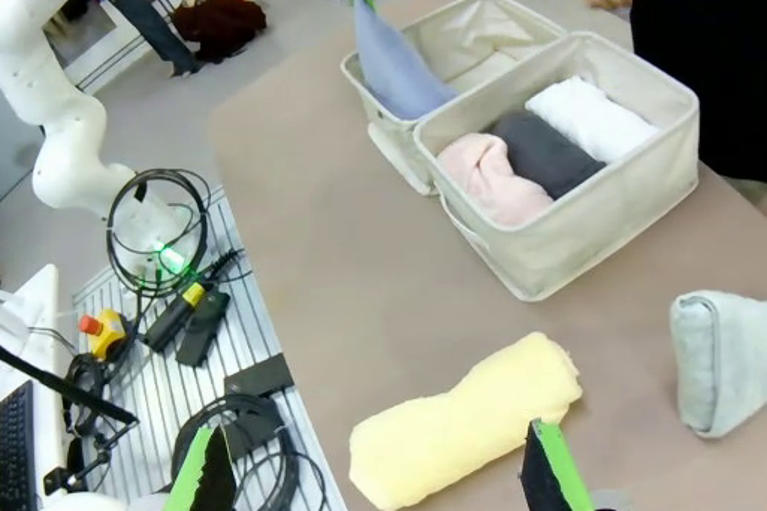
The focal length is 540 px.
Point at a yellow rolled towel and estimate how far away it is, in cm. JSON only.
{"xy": [465, 422], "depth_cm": 48.8}
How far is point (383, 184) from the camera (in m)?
0.797
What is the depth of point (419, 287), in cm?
67.7
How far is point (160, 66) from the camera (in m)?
3.676
